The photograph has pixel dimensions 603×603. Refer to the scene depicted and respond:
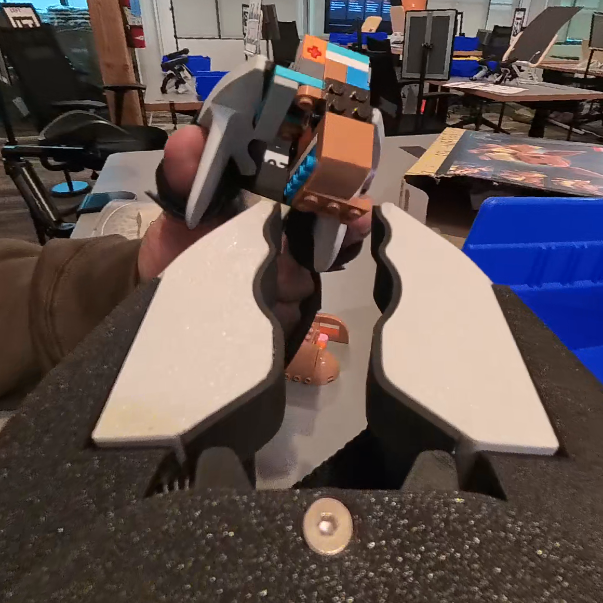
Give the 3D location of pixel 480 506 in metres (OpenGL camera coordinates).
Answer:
(0.023, -0.024, -0.056)

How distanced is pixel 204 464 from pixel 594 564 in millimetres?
49

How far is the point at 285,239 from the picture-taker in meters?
0.216

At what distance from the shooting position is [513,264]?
0.723 ft

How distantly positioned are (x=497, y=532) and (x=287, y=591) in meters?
0.025

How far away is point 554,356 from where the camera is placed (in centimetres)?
7.7

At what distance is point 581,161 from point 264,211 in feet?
1.831

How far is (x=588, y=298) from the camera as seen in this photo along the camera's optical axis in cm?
24.7

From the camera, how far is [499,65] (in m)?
2.410

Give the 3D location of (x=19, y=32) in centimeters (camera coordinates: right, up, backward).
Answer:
(-133.2, 129.7, -189.4)

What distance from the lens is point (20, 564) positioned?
0.057 metres

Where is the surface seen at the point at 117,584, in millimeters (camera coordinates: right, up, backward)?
(-19, -29, -52)

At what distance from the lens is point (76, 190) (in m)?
2.841

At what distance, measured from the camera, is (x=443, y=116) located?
9.063 feet

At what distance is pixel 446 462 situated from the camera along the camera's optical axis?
0.064m
